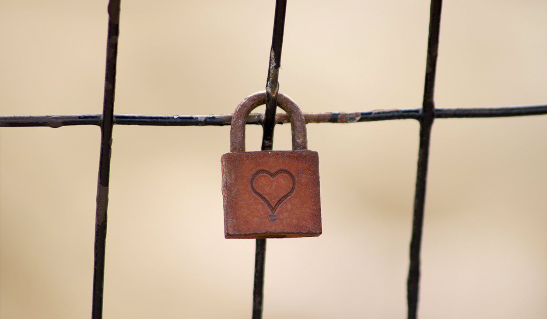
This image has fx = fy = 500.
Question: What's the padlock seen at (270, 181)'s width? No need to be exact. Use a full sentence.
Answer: To grasp the padlock seen at (270, 181), the gripper must open about 34 mm.

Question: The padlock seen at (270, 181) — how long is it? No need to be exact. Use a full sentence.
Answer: Along its longest axis, the padlock seen at (270, 181) measures 51 mm.

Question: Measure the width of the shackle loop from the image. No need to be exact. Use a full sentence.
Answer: The true width of the shackle loop is 26 mm.

